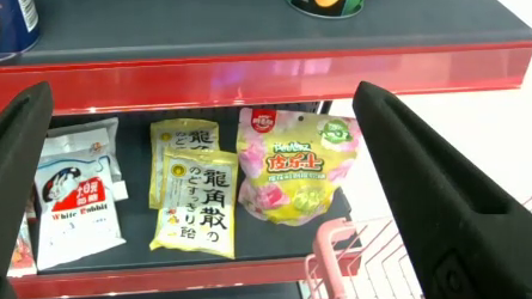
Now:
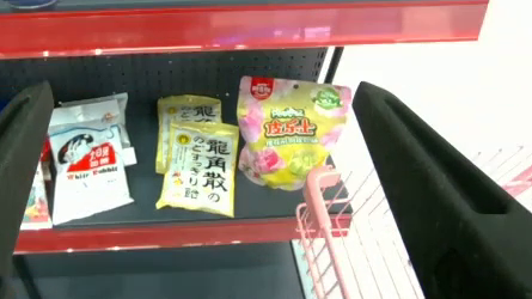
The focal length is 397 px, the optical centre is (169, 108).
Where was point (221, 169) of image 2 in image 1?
[220, 204]
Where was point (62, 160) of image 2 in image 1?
[47, 198]
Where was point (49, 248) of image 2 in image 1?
[35, 295]
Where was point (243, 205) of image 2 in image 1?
[244, 243]
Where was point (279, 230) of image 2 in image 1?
[284, 270]
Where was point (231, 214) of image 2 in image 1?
[231, 255]
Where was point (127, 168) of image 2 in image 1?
[118, 203]
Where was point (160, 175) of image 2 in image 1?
[154, 210]
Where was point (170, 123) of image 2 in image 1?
[164, 152]
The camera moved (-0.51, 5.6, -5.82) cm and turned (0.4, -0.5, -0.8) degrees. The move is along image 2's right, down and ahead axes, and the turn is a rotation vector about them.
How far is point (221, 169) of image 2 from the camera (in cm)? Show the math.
In image 1: (220, 204)
Lens distortion: small
Corrected for the turn = (220, 204) rotated by (-0.4, 0.5, 0.8) degrees = (222, 208)
Shift in y = 208 - 169 = 39 px
Pixels from centre = 208 - 108 = 100 px
Depth = (focal length * move down - pixels from centre * move ahead) / shift = (397 * 5.6 - 100 * (-5.82)) / 39 = (2223.2 - (-582)) / 39 = 2805.2 / 39 = 71.9 cm
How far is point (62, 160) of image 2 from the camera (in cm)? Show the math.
In image 1: (47, 198)
Lens distortion: small
Corrected for the turn = (47, 198) rotated by (-0.4, 0.5, 0.8) degrees = (49, 199)
Shift in y = 199 - 160 = 39 px
Pixels from centre = 199 - 108 = 91 px
Depth = (focal length * move down - pixels from centre * move ahead) / shift = (397 * 5.6 - 91 * (-5.82)) / 39 = (2223.2 - (-529.62)) / 39 = 2752.82 / 39 = 70.6 cm
